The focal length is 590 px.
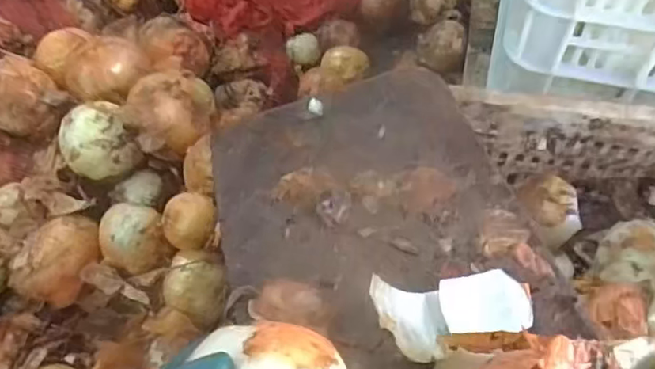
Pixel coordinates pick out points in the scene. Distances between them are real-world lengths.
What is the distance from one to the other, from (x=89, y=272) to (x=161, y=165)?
15.3 cm

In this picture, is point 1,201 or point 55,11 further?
point 55,11

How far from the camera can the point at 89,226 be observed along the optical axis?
0.650 m

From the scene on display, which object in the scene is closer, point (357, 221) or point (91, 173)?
point (357, 221)

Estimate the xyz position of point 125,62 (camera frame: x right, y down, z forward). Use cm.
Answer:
(-25.3, -15.3, 73.4)

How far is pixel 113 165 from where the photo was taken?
2.204 ft

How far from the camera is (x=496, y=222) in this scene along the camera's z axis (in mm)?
457

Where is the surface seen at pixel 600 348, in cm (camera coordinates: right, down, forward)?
(16.9, 10.2, 36.3)

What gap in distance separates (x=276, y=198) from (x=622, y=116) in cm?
31.6

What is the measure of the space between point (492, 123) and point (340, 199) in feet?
0.616

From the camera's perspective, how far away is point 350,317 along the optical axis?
0.429 metres

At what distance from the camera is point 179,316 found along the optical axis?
597 millimetres

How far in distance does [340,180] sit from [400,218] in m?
0.059

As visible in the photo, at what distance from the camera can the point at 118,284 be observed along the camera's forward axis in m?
0.625

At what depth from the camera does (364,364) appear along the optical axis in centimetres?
41.1

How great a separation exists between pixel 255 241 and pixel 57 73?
18.48 inches

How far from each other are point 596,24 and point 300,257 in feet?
1.183

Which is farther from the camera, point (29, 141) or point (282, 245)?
point (29, 141)

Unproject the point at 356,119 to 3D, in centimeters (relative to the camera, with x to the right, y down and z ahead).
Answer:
(2.5, -5.7, 51.1)

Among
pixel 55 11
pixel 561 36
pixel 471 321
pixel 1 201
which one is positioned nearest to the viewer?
pixel 471 321

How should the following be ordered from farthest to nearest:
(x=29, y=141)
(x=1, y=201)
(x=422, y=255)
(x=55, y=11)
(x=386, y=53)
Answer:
(x=386, y=53)
(x=55, y=11)
(x=29, y=141)
(x=1, y=201)
(x=422, y=255)

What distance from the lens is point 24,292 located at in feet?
2.054

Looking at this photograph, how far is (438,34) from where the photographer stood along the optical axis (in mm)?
902
